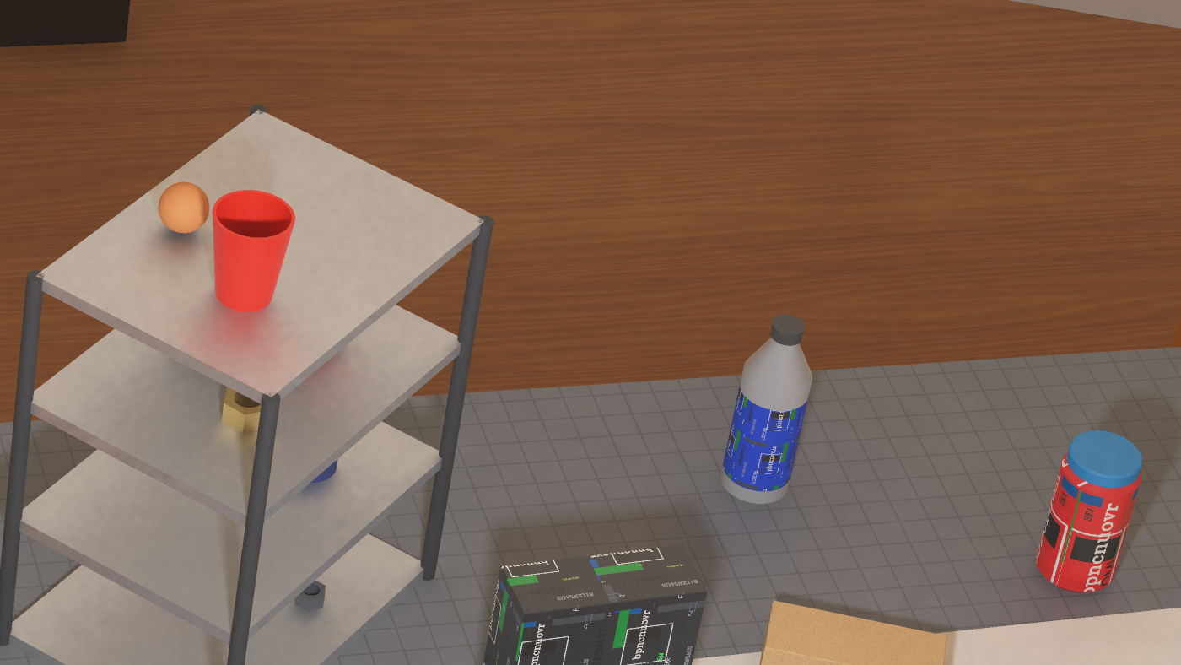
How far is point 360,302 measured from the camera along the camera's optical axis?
3813mm

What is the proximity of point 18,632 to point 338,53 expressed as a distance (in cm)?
232.3

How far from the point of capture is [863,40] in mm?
6457

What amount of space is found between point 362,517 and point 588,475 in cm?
37.4

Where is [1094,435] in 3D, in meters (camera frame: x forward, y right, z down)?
(4.245, 0.465, 0.094)

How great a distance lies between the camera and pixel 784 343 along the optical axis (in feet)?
13.872

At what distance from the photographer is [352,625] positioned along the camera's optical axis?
408.5cm

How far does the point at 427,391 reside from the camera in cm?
569.0

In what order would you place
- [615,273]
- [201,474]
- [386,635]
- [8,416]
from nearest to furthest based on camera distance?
[201,474], [386,635], [8,416], [615,273]

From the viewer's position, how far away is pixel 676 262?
19.616ft

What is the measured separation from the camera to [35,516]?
393.9 cm

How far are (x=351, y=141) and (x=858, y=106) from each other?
72.7 centimetres

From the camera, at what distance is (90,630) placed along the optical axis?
4.029 meters

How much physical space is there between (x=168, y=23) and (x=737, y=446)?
213.4cm

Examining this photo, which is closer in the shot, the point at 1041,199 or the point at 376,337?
the point at 376,337

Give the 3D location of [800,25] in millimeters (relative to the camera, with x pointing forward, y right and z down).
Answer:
(6463, 294, -430)

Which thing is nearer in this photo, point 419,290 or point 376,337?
point 376,337
